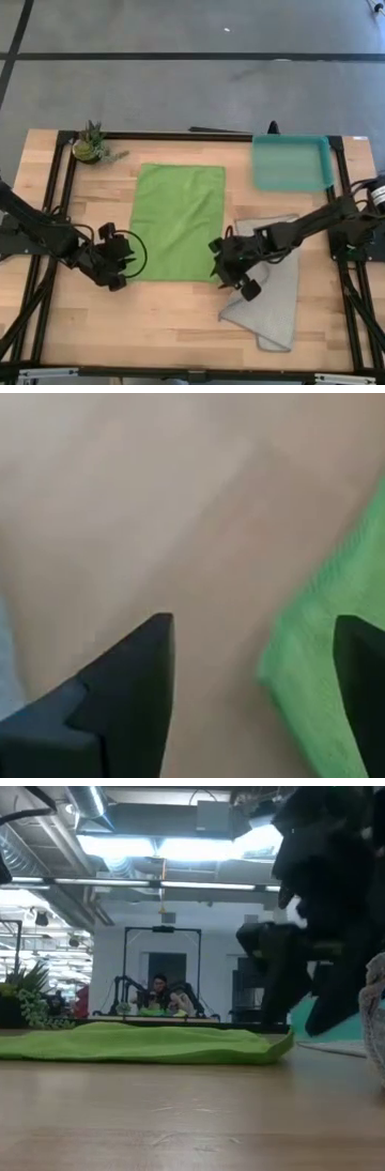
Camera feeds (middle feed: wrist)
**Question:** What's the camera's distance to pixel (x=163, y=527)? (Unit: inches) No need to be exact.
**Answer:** 6 inches

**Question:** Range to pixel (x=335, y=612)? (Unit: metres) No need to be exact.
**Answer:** 0.14 metres

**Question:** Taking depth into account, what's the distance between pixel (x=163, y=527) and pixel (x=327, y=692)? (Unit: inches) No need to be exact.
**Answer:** 3 inches

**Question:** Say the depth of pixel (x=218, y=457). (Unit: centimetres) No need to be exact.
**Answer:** 16 centimetres

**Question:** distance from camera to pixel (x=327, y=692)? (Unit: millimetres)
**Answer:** 135 millimetres

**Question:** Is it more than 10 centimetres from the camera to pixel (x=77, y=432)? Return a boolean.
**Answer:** true

